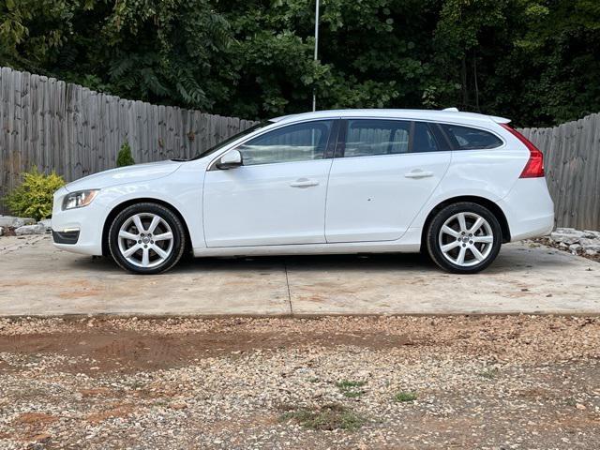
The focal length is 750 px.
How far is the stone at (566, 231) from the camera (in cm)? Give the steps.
Opposite edges: (552, 232), (582, 233)
Physical size ≈ 42.6 cm
Size in pixels = sqrt((582 - 552)^2 + (233 - 232)^2) = 30 px
Depth = focal length * physical size / size in pixels = 750 * 42.6 / 30 = 1065.0 cm
